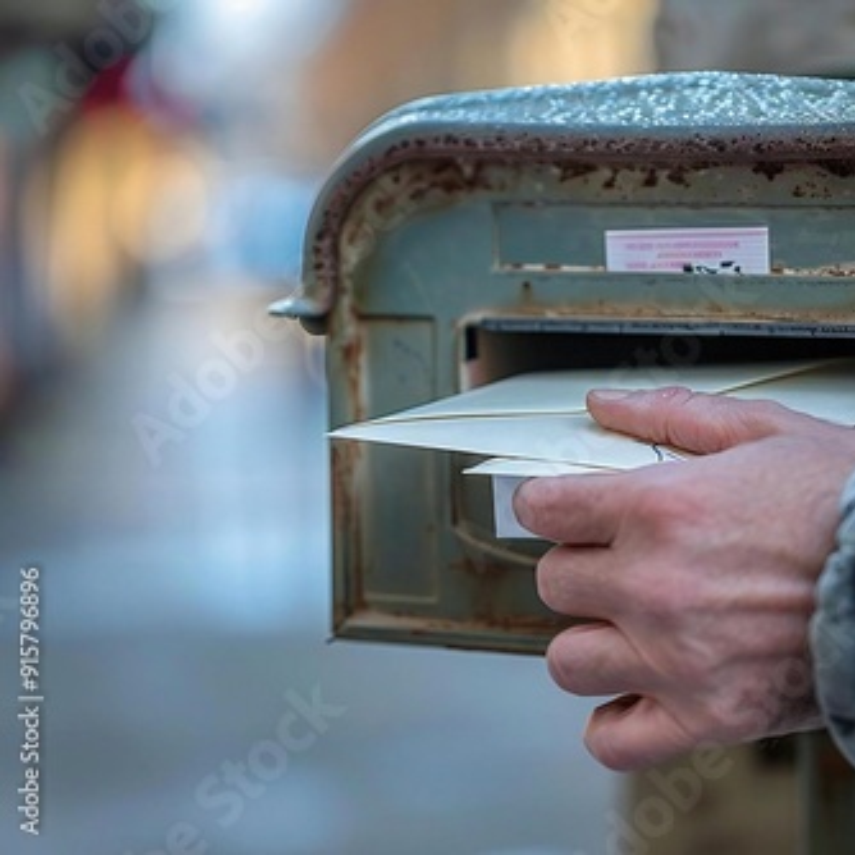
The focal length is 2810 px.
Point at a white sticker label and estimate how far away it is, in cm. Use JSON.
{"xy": [687, 252], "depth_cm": 85.1}
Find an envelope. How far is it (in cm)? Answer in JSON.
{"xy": [582, 446], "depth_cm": 78.8}
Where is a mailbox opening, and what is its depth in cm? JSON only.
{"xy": [674, 344], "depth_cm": 89.4}
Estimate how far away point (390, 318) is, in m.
0.893
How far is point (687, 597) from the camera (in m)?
0.717
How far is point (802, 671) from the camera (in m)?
0.719
